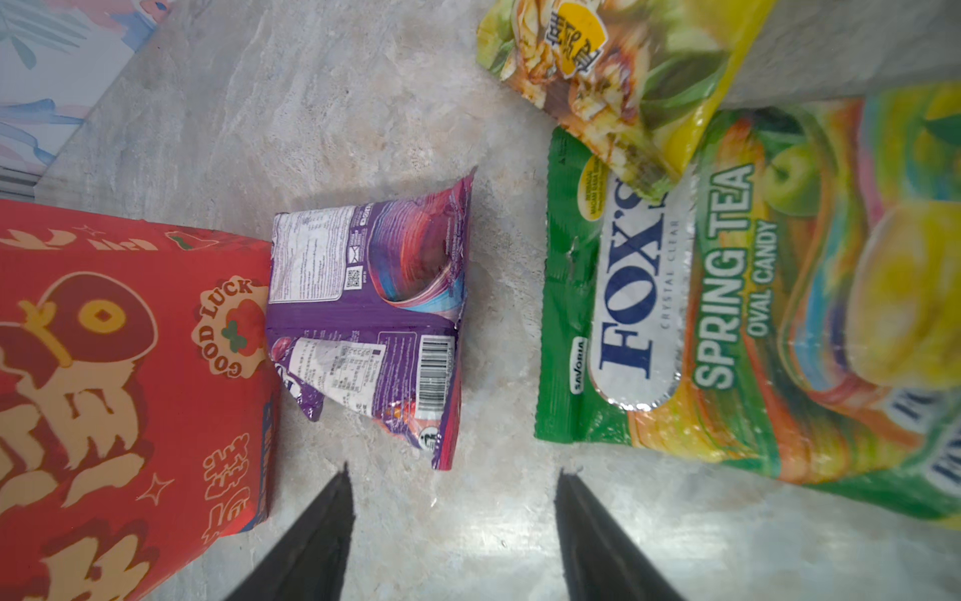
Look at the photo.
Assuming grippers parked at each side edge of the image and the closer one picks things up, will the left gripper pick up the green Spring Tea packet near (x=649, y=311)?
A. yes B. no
B
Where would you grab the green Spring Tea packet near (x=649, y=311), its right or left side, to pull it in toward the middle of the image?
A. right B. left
B
